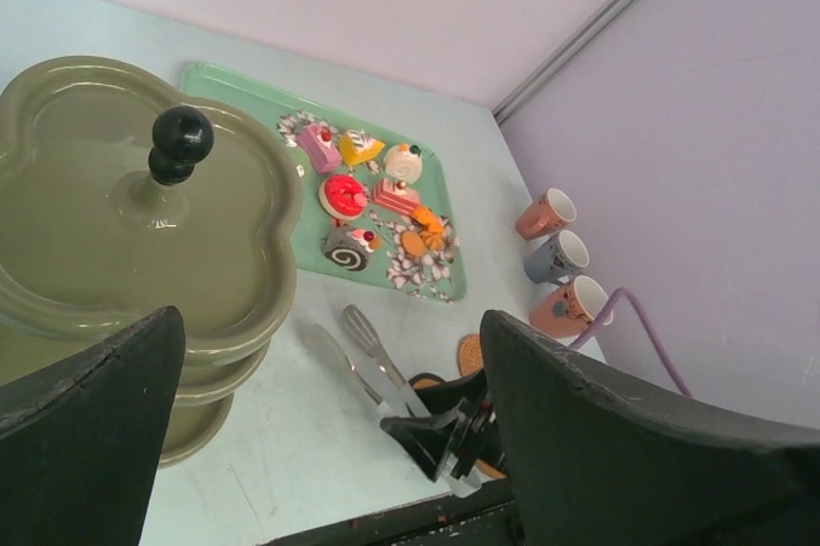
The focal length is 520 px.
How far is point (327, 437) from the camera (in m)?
0.57
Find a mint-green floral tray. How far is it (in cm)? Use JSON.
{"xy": [426, 276], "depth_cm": 76.8}
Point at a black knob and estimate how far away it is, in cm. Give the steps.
Position in the image: (183, 131)
Edge pixels: (153, 124), (196, 161)
Span in pixels = √((196 - 153)² + (161 - 124)²) = 57 px
Real span ≈ 2.6 cm
Distance = focal length × real span / span in pixels = 520 × 2.6 / 57 = 23.7 cm
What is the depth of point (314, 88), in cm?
85.5
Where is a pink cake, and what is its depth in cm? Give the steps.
Position in the image: (315, 134)
Edge pixels: (306, 126), (334, 168)
Span in pixels = √((334 - 306)² + (168 - 126)²) = 50 px
Real span ≈ 7.2 cm
Distance = focal length × real span / span in pixels = 520 × 7.2 / 50 = 74.9 cm
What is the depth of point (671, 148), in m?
0.86
